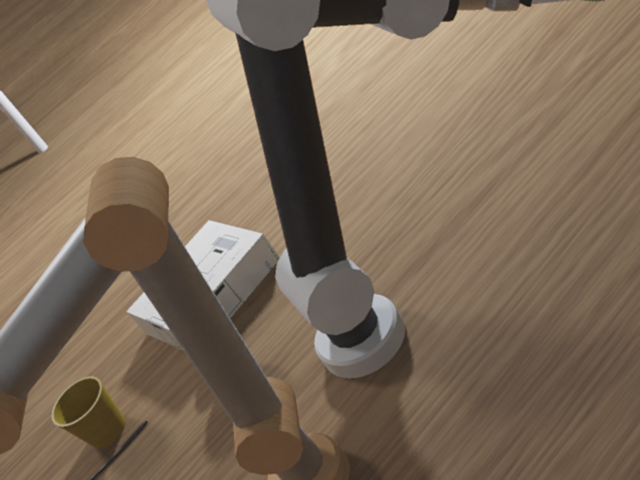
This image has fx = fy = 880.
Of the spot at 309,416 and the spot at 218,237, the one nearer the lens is the spot at 309,416.
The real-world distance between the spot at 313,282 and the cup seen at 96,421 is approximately 0.4 metres.
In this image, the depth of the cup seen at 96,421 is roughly 1.3 metres.
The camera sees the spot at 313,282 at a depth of 1.1 metres.
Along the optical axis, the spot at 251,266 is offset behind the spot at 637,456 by 0.5 metres.
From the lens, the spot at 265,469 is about 1.0 metres away.
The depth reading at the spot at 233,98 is 1.9 metres.
